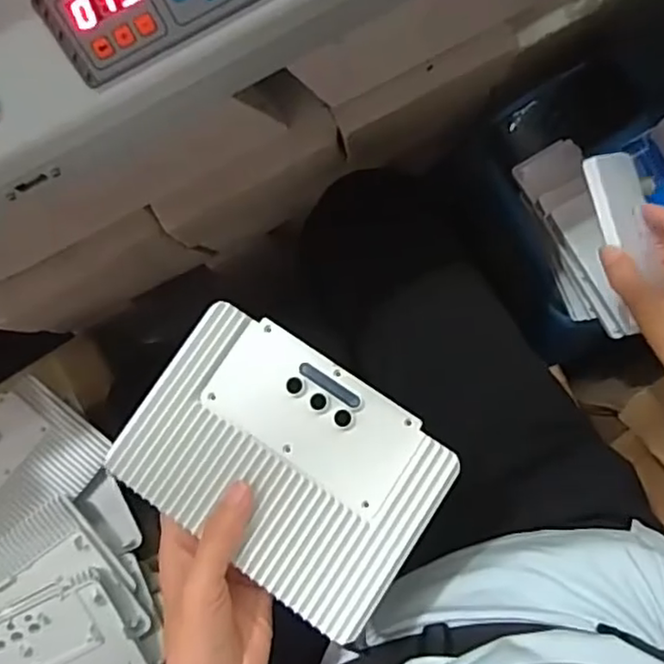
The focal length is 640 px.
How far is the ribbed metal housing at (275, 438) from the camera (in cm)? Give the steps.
Opposite edges: (157, 381), (408, 556)
True size ≈ 18.9 cm
Size in pixels = √((408 − 157)² + (556 − 381)²) = 306 px
Depth = focal length × true size / size in pixels = 640 × 18.9 / 306 = 39.5 cm
